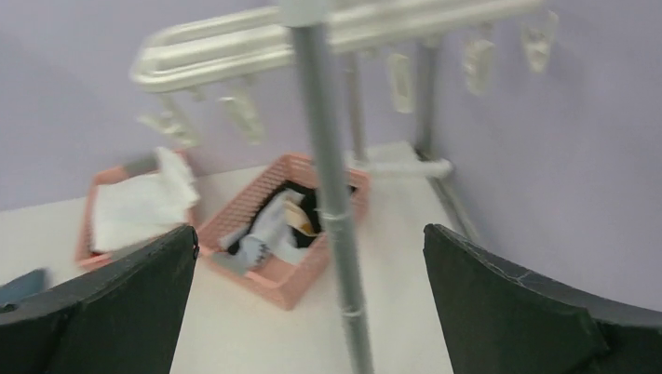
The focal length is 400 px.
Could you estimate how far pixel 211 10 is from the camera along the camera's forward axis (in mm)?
736

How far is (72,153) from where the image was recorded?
900 mm

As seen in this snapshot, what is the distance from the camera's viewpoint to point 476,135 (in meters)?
0.729

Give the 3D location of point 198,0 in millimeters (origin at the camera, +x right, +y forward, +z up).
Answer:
(-242, 721, 341)

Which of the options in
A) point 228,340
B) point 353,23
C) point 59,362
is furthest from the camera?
point 228,340

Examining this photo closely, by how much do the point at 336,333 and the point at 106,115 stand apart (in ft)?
2.192

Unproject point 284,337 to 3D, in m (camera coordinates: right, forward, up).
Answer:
(-0.072, 0.614, -0.231)

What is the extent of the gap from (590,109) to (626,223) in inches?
4.79

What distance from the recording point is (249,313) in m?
0.653

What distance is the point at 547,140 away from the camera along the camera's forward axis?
20.46 inches

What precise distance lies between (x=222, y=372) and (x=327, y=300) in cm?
19.0

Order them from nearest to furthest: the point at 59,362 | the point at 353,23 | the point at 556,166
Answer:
the point at 59,362
the point at 353,23
the point at 556,166

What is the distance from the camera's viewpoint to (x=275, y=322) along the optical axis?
24.96 inches

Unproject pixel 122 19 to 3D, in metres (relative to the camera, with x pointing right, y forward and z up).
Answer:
(-0.389, 0.727, 0.313)

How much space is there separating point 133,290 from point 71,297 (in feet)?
0.059

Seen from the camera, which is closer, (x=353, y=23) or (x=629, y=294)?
(x=353, y=23)

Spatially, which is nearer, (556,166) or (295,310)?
(556,166)

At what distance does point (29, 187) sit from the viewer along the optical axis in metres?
0.946

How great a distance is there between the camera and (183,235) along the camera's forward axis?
0.136 metres

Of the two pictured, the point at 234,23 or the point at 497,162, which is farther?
the point at 497,162

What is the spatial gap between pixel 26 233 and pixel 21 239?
17mm

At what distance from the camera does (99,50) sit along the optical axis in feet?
2.496

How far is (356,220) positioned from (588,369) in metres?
0.725
